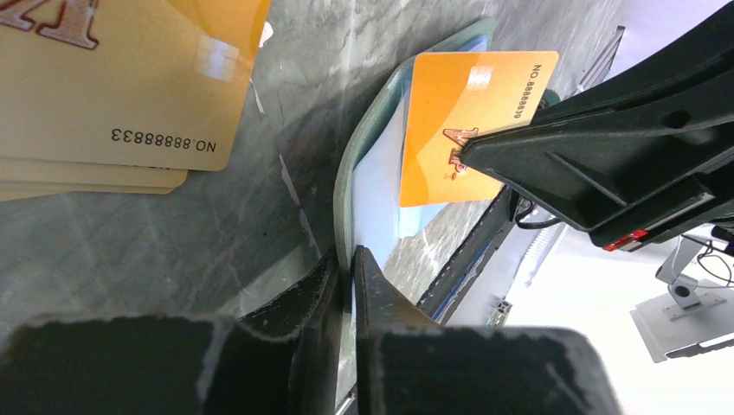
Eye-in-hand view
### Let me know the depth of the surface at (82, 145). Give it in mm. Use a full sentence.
From the viewpoint of this photo, the surface at (82, 145) is 74 mm away.

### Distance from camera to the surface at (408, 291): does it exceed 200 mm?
yes

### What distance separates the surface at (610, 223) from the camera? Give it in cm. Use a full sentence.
The estimated depth of the surface at (610, 223) from the camera is 18.3 cm.

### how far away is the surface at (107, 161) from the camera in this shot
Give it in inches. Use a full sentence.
The camera sees the surface at (107, 161) at a depth of 3.1 in.

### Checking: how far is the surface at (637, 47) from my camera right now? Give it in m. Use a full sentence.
The camera sees the surface at (637, 47) at a depth of 0.591 m.

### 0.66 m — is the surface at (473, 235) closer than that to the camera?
yes

